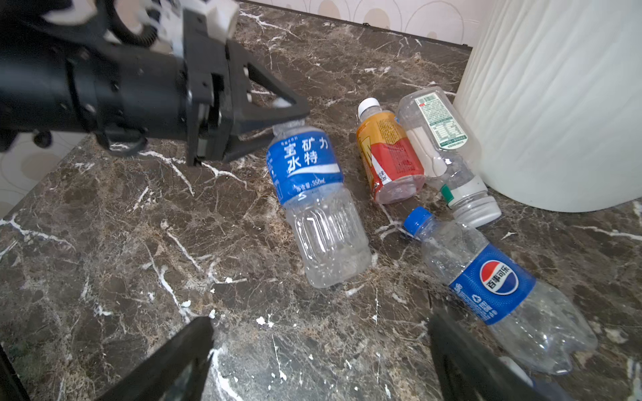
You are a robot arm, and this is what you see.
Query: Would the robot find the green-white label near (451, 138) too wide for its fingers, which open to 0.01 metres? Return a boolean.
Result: True
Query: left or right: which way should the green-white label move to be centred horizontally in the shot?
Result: Left.
